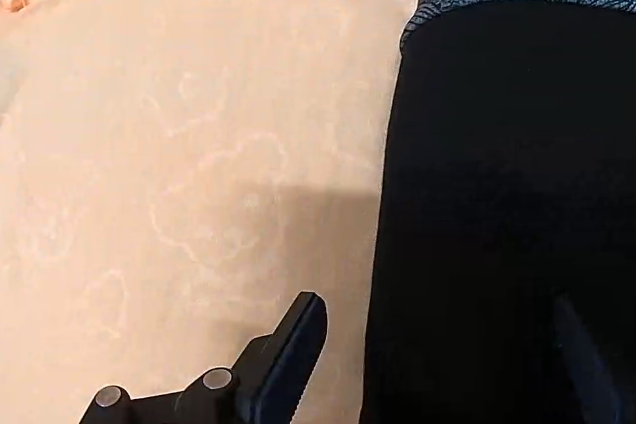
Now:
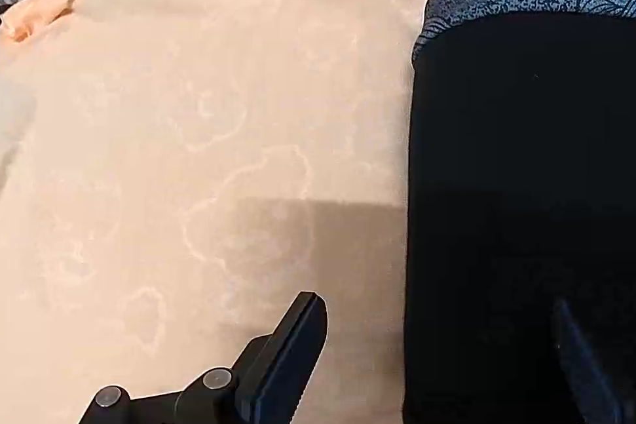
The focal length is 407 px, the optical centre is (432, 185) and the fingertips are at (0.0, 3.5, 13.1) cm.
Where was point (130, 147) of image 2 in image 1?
[110, 125]
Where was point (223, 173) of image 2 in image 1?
[199, 157]
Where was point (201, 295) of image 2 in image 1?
[167, 282]
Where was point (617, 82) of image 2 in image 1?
[623, 83]
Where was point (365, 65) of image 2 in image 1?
[352, 51]
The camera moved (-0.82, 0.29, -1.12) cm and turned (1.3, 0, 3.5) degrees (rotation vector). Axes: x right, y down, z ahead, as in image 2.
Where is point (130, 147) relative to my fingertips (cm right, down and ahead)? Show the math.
Match in image 1: (110, 125)
Lens distortion: too large to triangulate
Estimated depth ≈ 17.6 cm
Right of the camera ≈ -16.5 cm
Down from the camera ≈ -2.1 cm
Offset = (right, down, depth) - fingertips = (-16.5, -2.1, 17.6) - (0.0, 3.5, 13.1) = (-16.5, -5.6, 4.5) cm
Between the fingers? no
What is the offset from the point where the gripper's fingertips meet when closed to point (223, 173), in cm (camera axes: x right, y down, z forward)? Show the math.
Match in image 1: (199, 157)
Lens distortion: too large to triangulate
Estimated depth ≈ 17.8 cm
Right of the camera ≈ -10.1 cm
Down from the camera ≈ -0.6 cm
Offset = (right, down, depth) - fingertips = (-10.1, -0.6, 17.8) - (0.0, 3.5, 13.1) = (-10.1, -4.1, 4.7) cm
Between the fingers? no
